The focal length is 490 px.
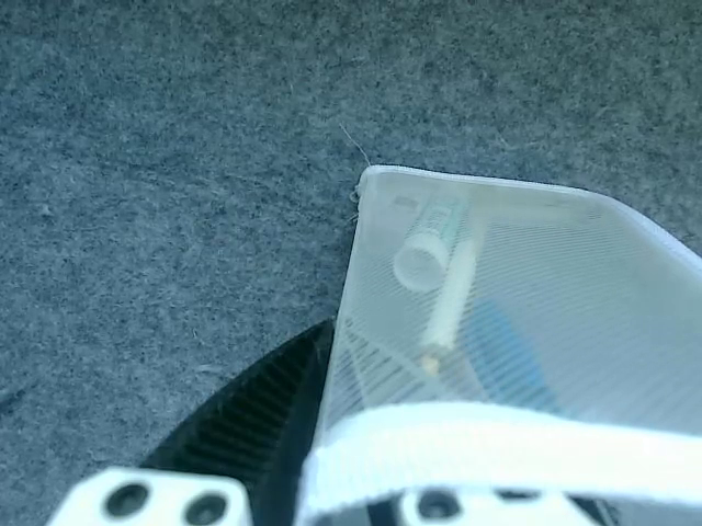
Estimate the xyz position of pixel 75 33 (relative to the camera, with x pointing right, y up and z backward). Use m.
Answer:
(-0.134, 0.113, -0.241)

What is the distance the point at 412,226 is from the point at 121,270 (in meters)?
0.147

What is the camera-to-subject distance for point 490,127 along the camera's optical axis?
243 millimetres

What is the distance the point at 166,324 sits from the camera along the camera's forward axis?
0.250 m

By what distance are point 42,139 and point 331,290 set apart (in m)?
0.161

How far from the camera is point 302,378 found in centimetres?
11.6

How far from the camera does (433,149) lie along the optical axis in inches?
9.58

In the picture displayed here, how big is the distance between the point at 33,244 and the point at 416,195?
192 millimetres

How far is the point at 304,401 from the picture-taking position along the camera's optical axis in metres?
0.109

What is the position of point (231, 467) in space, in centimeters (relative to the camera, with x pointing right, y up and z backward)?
(-2.1, -3.5, -8.6)

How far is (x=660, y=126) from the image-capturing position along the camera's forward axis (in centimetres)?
24.2

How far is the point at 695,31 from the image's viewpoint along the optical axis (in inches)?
9.40

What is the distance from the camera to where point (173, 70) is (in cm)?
24.2

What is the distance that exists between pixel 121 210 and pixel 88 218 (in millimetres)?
17
